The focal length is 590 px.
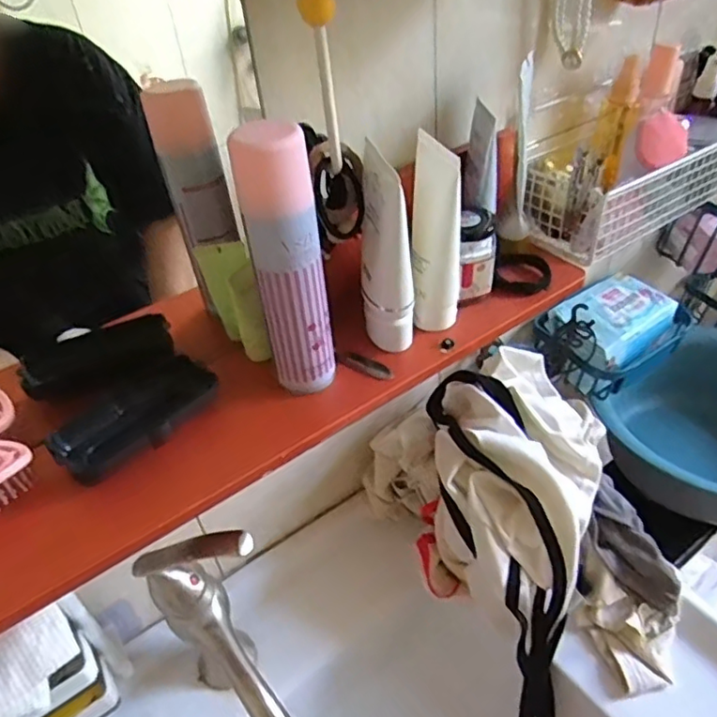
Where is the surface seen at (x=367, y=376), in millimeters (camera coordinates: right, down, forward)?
(7, 14, 450)

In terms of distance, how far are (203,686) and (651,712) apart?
40.6cm

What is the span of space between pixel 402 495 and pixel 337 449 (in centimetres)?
8.8

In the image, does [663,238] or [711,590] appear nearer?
[663,238]

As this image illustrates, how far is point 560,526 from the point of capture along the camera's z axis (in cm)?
51.8

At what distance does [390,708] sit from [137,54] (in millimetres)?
2120

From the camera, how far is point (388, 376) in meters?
0.45

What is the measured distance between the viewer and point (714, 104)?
63.1cm

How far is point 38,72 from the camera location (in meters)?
0.73

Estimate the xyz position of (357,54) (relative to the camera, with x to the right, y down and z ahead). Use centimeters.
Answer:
(-0.1, -21.7, 42.3)

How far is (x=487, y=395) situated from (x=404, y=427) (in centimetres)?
9.7

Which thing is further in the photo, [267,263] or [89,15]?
[89,15]

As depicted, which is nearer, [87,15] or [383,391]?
[383,391]

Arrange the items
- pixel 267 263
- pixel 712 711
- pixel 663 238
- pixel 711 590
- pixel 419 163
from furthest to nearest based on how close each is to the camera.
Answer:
1. pixel 711 590
2. pixel 663 238
3. pixel 712 711
4. pixel 419 163
5. pixel 267 263

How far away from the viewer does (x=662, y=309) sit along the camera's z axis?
0.72 meters

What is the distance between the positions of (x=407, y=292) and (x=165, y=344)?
7.45 inches

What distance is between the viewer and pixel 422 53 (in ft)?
1.49

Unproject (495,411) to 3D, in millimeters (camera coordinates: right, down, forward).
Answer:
(129, 50, 560)

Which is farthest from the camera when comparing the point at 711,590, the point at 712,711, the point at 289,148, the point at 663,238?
the point at 711,590

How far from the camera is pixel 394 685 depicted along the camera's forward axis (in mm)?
612

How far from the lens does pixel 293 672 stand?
2.014ft

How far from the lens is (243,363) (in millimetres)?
459

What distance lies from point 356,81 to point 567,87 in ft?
0.75
